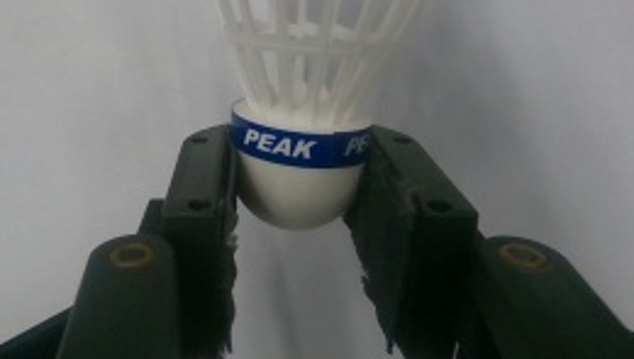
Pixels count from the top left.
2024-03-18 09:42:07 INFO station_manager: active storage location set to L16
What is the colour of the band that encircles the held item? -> Blue
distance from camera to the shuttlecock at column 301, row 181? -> Roughly 0.088 metres.
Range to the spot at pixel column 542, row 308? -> It's 0.065 metres away.
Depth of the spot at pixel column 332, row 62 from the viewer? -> It's about 0.081 metres away.
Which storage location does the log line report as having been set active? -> L16
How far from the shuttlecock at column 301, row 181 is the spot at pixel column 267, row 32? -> It comes to 0.025 metres.
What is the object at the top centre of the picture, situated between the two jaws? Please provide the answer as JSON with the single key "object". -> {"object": "shuttlecock"}
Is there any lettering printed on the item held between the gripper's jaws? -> Yes, there is lettering printed on it.
